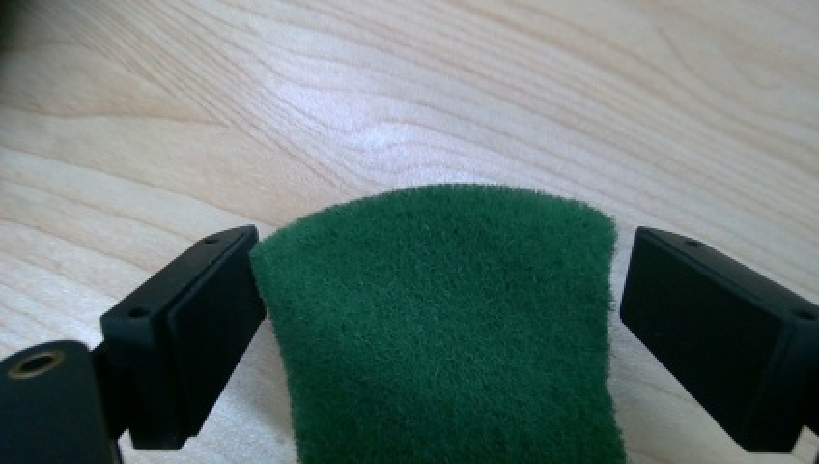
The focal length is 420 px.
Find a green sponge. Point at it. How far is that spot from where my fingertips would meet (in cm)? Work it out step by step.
Where the fingertips would meet: at (442, 256), depth ≈ 11.2 cm
Green sponge: at (433, 285), depth ≈ 8.2 cm
Ahead = object depth − fingertip depth = 8.2 − 11.2 = -3.0 cm
Right of the fingertips ≈ -0.4 cm
Down from the fingertips ≈ 0.4 cm
Total distance = √(ahead² + right² + down²) = √((-3.0)² + (-0.4)² + 0.4²) = 3.1 cm
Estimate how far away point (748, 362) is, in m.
0.064
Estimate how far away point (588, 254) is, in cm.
8.5
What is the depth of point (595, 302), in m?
0.084
